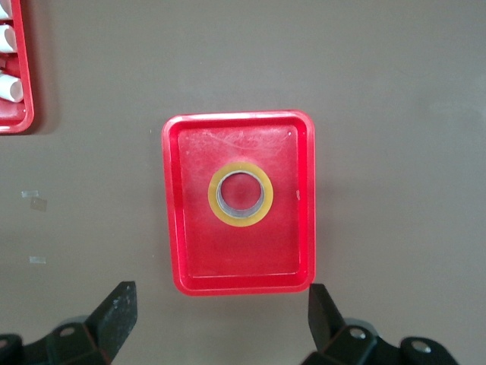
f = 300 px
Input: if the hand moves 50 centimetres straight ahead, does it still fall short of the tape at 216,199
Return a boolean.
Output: false
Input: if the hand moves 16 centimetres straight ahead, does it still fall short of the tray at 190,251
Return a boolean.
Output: true
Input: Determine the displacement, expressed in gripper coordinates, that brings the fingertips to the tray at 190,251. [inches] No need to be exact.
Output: left: 4 inches, down: 5 inches, forward: 16 inches
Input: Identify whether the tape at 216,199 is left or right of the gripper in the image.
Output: left
